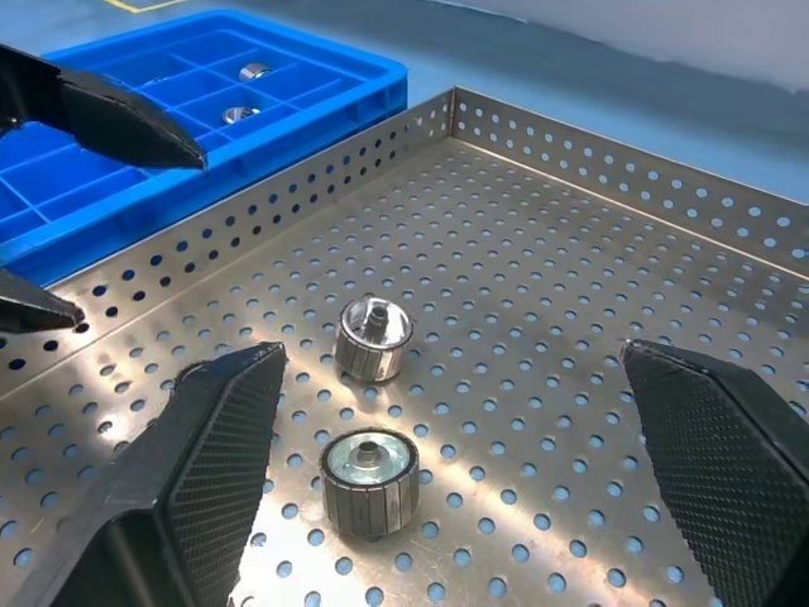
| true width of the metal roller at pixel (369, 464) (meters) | 0.04 |
